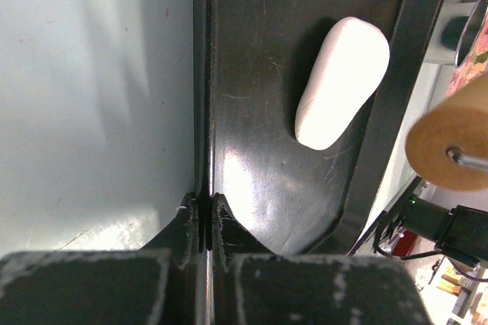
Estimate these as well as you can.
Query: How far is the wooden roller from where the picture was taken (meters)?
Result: Approx. 0.121 metres.
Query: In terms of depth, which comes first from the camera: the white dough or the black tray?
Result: The white dough.
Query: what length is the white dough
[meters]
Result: Approx. 0.082 metres.
